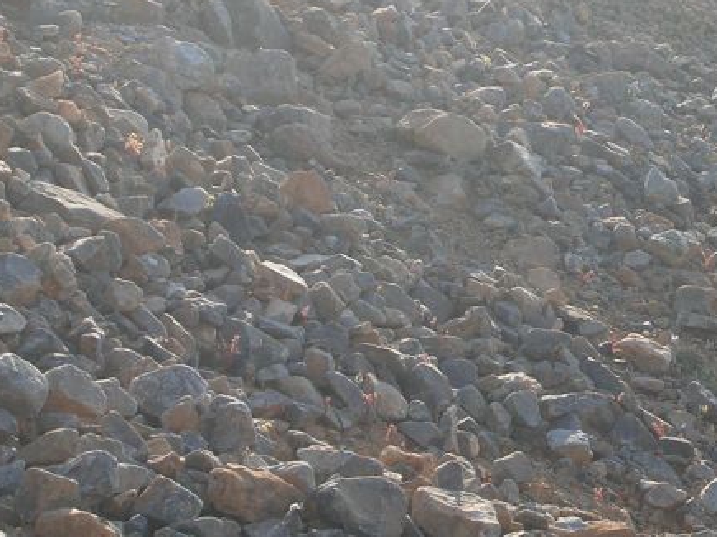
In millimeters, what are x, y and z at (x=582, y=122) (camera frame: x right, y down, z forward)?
(1171, -763, 7976)

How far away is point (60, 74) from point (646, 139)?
3.37 m

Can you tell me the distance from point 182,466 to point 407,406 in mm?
1094

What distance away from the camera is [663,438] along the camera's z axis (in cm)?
566

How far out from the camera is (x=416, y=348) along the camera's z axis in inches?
220

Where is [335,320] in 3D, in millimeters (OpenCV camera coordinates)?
(-78, 183, 5517)

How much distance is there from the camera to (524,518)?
4.78 m

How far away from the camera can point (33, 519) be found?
3.97 metres

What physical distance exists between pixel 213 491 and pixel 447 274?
2.16m

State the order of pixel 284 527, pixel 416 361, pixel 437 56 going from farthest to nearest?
pixel 437 56 → pixel 416 361 → pixel 284 527

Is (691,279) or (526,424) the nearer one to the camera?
(526,424)

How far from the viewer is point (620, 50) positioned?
29.5 feet

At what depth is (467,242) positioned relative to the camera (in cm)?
662

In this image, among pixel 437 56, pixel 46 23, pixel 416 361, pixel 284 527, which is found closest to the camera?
pixel 284 527

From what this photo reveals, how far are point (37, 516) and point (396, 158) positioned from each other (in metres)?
3.38

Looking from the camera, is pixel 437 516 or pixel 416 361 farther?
pixel 416 361

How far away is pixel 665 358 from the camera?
20.2ft

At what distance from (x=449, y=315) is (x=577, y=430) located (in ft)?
2.54

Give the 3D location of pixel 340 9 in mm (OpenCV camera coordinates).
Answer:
(-93, -1331, 7900)

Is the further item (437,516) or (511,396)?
(511,396)

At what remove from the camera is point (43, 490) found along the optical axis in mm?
4001

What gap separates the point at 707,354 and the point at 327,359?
2045 mm

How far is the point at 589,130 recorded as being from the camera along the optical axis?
7951 mm
